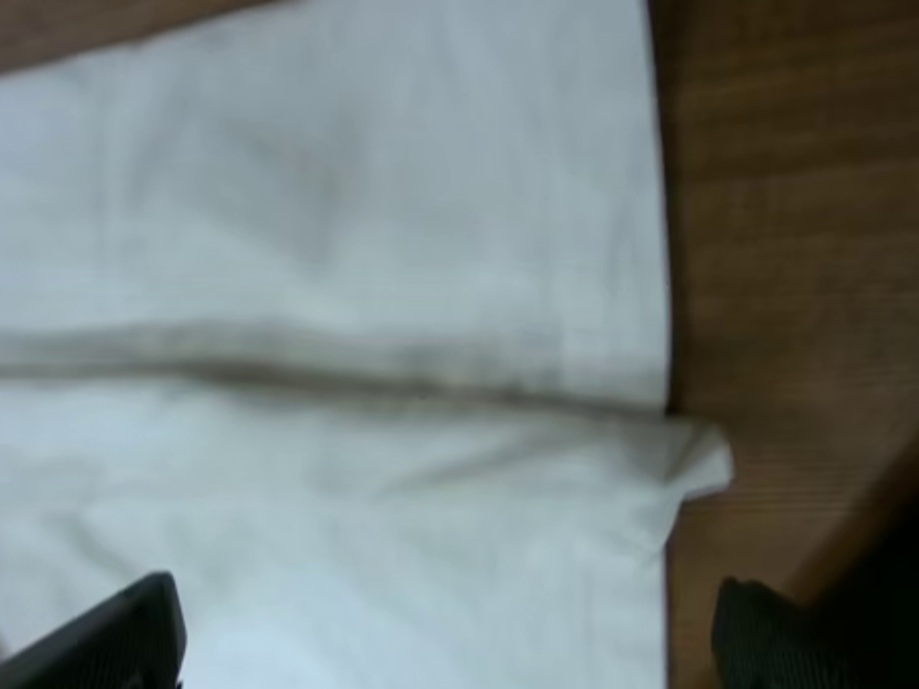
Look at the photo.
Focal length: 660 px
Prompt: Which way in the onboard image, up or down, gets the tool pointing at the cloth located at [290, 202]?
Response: That's a move up.

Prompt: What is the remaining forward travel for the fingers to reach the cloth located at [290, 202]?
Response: 11.3 centimeters more.

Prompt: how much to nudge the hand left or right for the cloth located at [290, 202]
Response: Close to 4.8 centimeters left.

